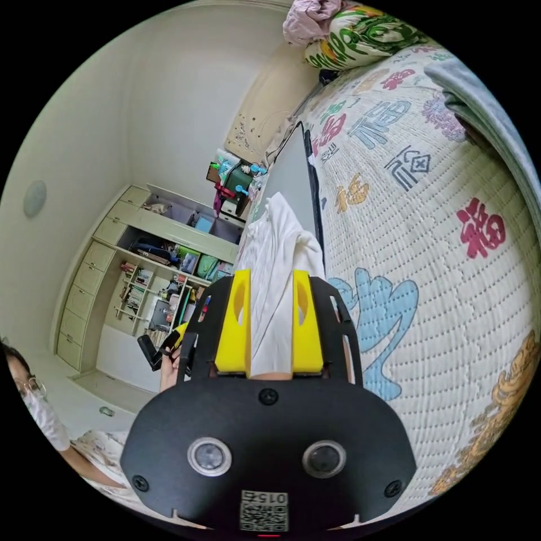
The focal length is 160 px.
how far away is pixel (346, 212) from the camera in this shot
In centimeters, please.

31.2 centimeters

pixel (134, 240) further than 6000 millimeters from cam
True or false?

false

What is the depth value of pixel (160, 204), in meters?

3.542 meters

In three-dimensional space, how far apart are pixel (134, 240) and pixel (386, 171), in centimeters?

501.9 centimeters

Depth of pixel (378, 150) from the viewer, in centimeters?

24.9 centimeters

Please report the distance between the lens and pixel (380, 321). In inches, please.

7.3 inches

